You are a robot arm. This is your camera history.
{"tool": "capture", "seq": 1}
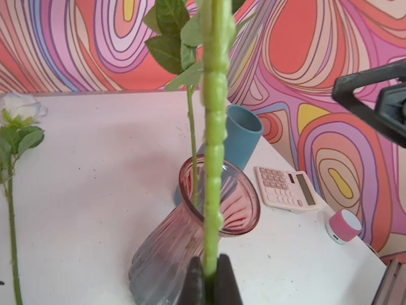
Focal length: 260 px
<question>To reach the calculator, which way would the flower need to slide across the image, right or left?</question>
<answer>right</answer>
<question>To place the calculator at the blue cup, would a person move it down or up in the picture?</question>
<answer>up</answer>
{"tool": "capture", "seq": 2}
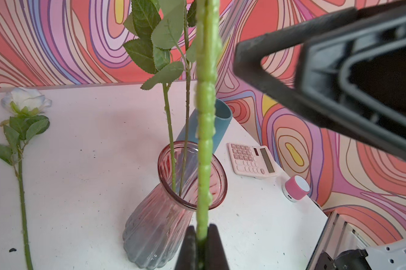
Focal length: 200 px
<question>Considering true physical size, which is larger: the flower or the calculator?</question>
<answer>the calculator</answer>
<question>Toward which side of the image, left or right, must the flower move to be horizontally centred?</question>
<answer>right</answer>
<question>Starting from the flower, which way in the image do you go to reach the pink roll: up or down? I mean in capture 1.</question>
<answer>down</answer>
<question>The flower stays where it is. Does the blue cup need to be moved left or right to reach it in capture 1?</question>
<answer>left</answer>
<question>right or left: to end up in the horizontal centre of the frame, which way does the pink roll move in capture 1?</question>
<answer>left</answer>
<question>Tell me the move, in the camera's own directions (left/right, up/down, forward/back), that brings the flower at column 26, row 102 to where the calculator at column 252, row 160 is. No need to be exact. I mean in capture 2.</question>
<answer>right by 54 cm; down by 15 cm; forward by 23 cm</answer>
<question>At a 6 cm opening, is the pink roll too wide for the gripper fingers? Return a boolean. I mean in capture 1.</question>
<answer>true</answer>
